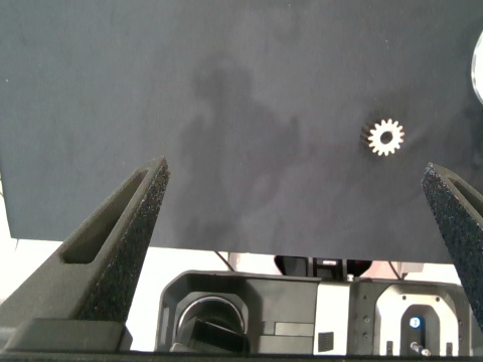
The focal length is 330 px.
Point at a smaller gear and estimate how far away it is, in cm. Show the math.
Location: (383, 134)
Endpoints: (363, 141), (404, 134)
Size in pixels = √((404 − 363)² + (141 − 134)²) = 42 px
Physical size ≈ 4.5 cm
Distance = focal length × physical size ÷ size in pixels = 330 × 4.5 ÷ 42 = 35.4 cm
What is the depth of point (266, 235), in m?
0.423
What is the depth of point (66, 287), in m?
0.070
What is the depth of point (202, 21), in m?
0.333
